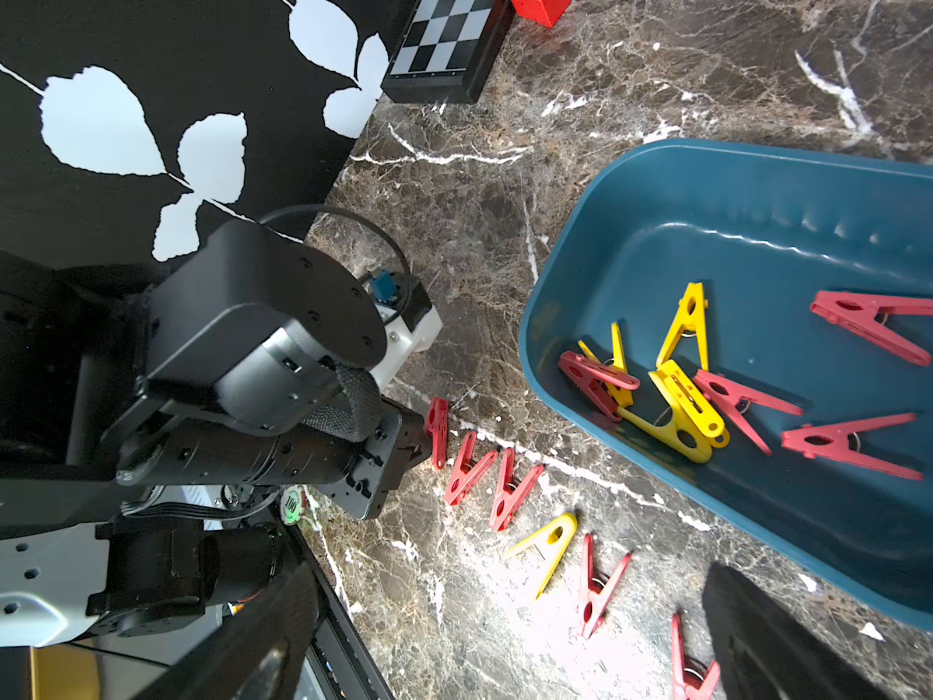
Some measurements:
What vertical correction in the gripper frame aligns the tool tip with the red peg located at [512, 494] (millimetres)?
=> 123 mm down
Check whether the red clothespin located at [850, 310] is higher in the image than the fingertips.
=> yes
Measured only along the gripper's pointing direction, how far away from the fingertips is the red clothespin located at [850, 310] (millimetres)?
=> approximately 146 mm
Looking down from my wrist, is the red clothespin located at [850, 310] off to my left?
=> no
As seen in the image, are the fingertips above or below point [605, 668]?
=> above
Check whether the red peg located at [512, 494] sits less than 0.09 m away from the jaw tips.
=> no
